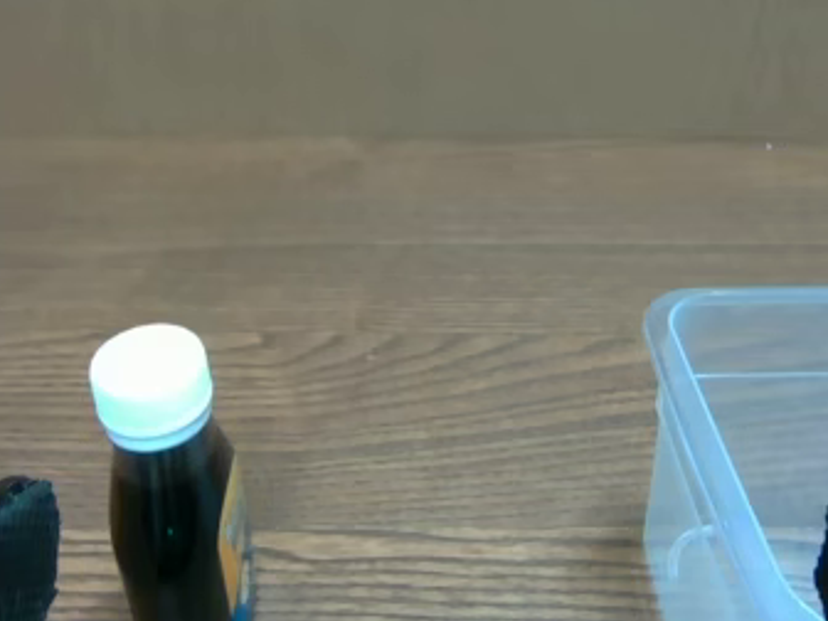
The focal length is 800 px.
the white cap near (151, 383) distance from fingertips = 0.127 m
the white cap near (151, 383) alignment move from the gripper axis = left 0.071 m; down 0.048 m
